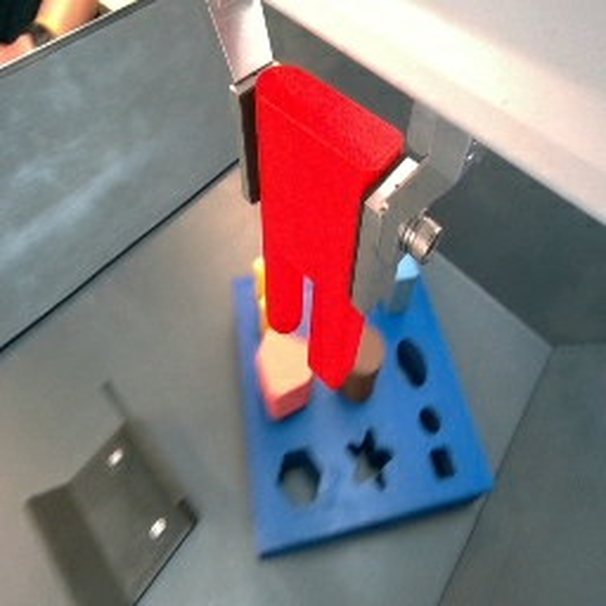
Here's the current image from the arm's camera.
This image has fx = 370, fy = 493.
**How much extra depth does point 211,408 have over point 349,204?
[a] 658 mm [b] 306 mm**
[b] 306 mm

**What's the camera's distance to point 299,524?
[a] 205 mm [b] 330 mm**
[b] 330 mm

**Which of point 93,469 and point 481,368 is at the greater distance from the camera?
[a] point 93,469 [b] point 481,368**
[b] point 481,368

**Now determine: point 398,308 or point 147,271, which is farther from the camera?
[a] point 147,271 [b] point 398,308**
[a] point 147,271

